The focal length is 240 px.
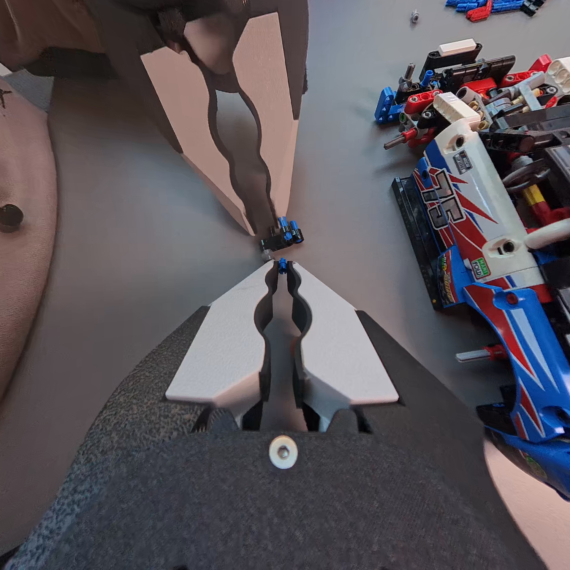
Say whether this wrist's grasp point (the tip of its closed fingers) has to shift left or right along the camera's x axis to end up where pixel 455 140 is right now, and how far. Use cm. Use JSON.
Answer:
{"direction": "right", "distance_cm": 9.6}

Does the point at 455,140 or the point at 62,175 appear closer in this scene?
the point at 455,140

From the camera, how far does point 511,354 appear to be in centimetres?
10.5

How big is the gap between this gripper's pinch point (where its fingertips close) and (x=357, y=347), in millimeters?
85

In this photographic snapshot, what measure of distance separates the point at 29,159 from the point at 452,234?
1.045 feet

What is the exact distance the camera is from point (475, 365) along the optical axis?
0.464 feet

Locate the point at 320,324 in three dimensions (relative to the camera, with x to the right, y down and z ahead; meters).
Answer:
(0.013, 0.014, 0.088)

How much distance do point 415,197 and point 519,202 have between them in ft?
0.179

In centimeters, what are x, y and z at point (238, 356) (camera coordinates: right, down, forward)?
(-1.5, 2.2, 7.5)

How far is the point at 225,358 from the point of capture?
0.074 m

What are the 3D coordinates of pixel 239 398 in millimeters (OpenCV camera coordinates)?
(-13, 32, 67)

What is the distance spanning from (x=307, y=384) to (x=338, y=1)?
35.6 centimetres

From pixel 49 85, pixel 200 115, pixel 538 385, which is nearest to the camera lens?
pixel 538 385

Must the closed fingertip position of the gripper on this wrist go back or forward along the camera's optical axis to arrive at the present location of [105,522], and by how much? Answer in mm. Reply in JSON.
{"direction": "back", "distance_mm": 112}

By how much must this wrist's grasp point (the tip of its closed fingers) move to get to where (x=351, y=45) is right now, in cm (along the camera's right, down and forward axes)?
(6.1, -20.6, 6.8)

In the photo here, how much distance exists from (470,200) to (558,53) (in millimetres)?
208

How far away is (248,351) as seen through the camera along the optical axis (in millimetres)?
77

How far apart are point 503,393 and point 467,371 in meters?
0.019

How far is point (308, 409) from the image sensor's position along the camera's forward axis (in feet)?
0.465

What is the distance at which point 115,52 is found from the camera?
0.357ft

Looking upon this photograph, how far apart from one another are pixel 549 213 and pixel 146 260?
0.235 meters

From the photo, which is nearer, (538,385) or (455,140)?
(538,385)

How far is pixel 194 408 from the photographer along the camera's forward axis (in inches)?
2.41

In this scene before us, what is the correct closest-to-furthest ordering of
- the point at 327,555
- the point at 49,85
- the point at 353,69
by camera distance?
the point at 327,555 < the point at 353,69 < the point at 49,85

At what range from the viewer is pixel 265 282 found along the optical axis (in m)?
0.112

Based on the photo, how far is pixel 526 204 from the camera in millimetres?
127

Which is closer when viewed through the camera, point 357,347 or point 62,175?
point 357,347
